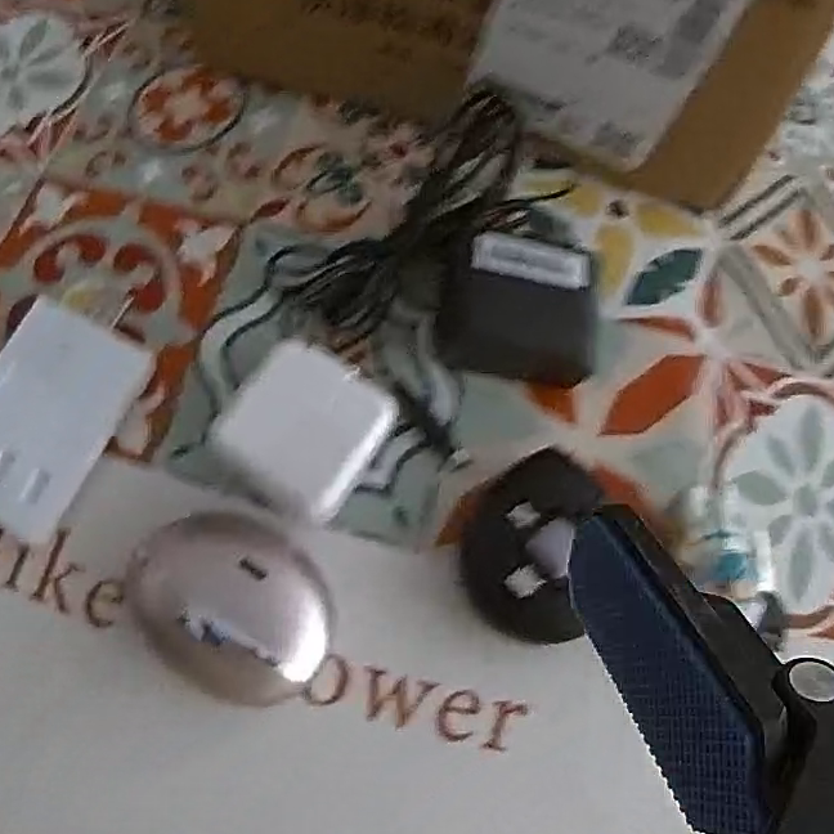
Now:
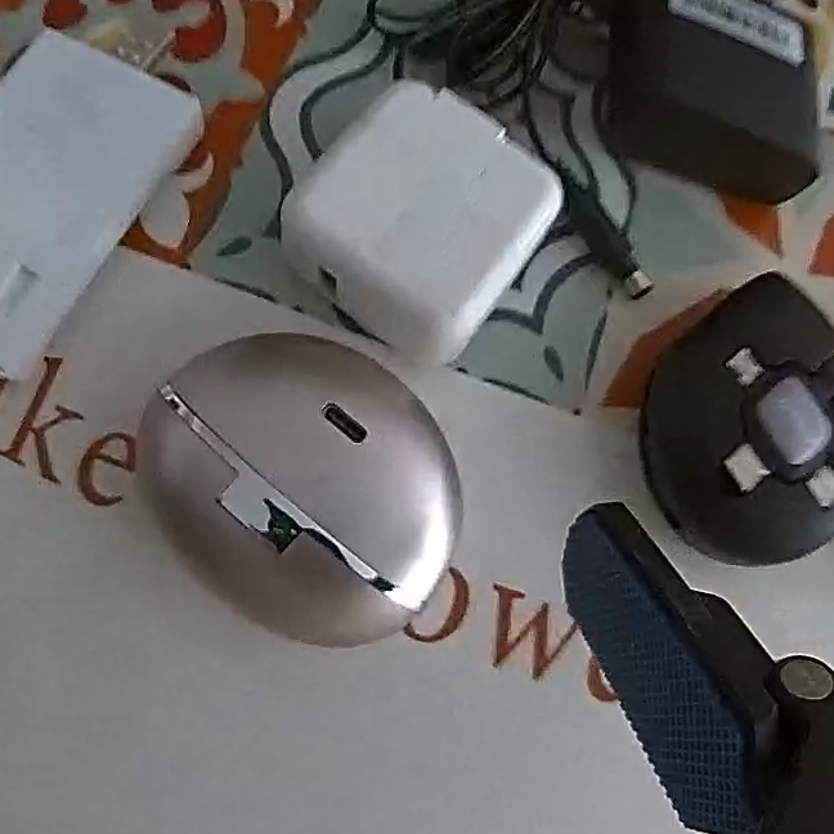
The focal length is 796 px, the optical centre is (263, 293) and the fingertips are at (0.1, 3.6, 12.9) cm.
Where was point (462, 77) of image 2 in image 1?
[333, 321]
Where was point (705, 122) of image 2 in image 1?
[503, 345]
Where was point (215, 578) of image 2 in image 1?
[182, 668]
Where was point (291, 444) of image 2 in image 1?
[221, 582]
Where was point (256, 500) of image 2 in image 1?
[198, 620]
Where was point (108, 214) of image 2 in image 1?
[94, 433]
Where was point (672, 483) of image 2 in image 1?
[482, 591]
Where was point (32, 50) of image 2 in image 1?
[30, 312]
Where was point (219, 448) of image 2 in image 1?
[176, 587]
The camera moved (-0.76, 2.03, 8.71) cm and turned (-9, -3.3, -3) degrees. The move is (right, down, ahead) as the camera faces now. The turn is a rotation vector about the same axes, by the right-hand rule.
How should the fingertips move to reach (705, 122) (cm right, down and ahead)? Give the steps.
Same point in image 1: (503, 345)
Lens distortion: too large to triangulate
Depth by eye ≈ 15.1 cm
Right of the camera ≈ 9.6 cm
Down from the camera ≈ -3.7 cm
Offset = (right, down, depth) - fingertips = (9.6, -3.7, 15.1) - (0.1, 3.6, 12.9) = (9.5, -7.3, 2.2) cm
Between the fingers? no
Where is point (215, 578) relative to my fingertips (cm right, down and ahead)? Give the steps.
Same point in image 1: (182, 668)
Lens distortion: too large to triangulate
Depth by eye ≈ 13.4 cm
Right of the camera ≈ -0.8 cm
Down from the camera ≈ 5.0 cm
Offset = (right, down, depth) - fingertips = (-0.8, 5.0, 13.4) - (0.1, 3.6, 12.9) = (-0.9, 1.4, 0.5) cm
Between the fingers? maybe
